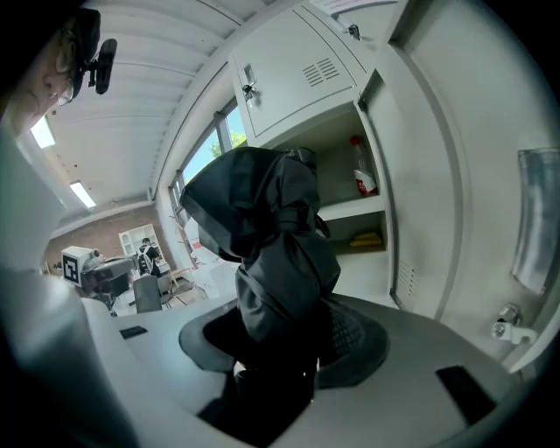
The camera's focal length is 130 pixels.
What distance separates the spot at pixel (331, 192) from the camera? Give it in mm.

about 606 millimeters

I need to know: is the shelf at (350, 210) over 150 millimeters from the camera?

yep

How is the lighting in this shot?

Bright, with daylight and ceiling lights

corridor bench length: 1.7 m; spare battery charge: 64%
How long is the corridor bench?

1.7 m

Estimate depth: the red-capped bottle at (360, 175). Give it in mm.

about 448 millimeters

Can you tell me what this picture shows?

A wide-angle view from a gripper holds a bundled black object up in front of a grey metal cabinet with an open compartment, with a bright room in the background.

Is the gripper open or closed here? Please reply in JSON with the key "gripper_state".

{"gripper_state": "closed"}

